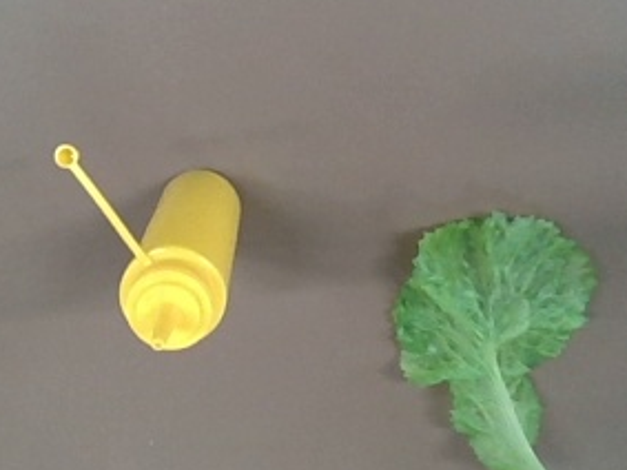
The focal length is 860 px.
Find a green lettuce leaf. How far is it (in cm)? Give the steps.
Position in the image: (492, 302)
Edges: (465, 436), (511, 217)
Apparent span = √((511 - 465)² + (436 - 217)²) = 224 px
Actual span ≈ 13.6 cm
Distance = focal length × actual span / apparent span = 860 × 13.6 / 224 = 52.2 cm
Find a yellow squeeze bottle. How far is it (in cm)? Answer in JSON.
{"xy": [173, 291], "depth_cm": 36.1}
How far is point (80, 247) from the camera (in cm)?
51.8
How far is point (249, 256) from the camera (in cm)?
51.4
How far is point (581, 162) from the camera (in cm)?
48.8
